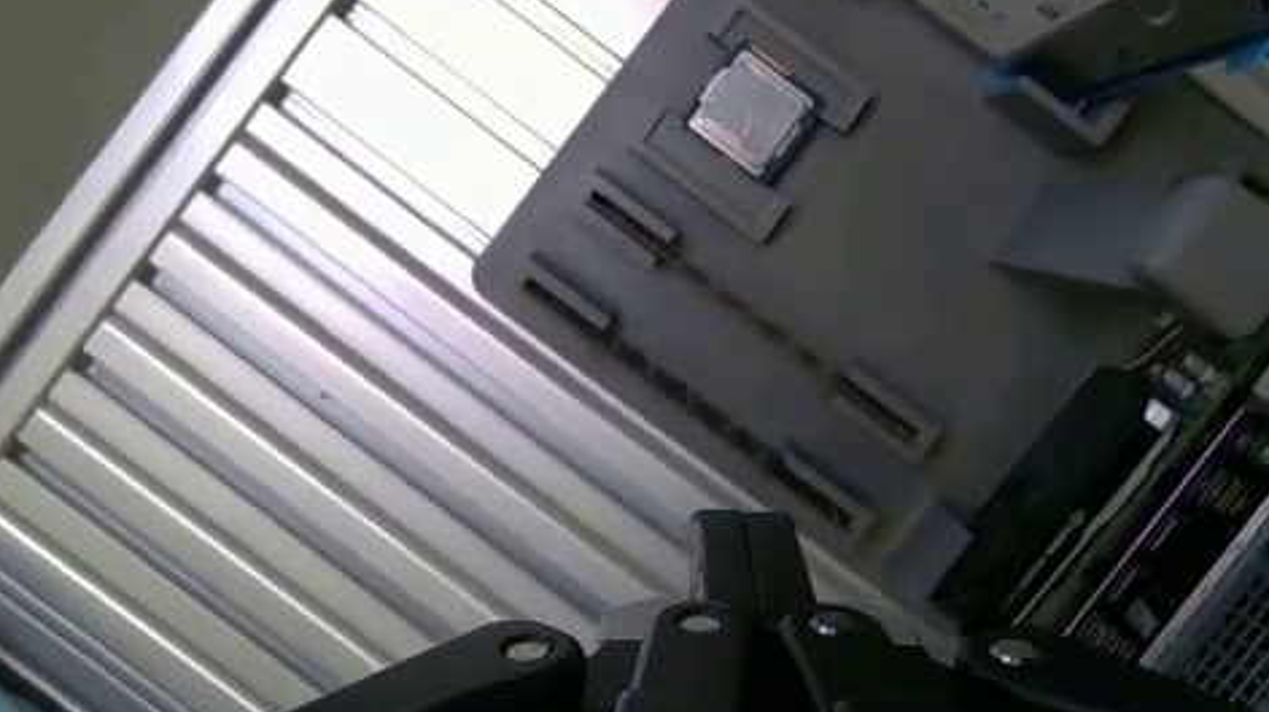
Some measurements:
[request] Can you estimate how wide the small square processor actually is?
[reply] 1.4 inches.
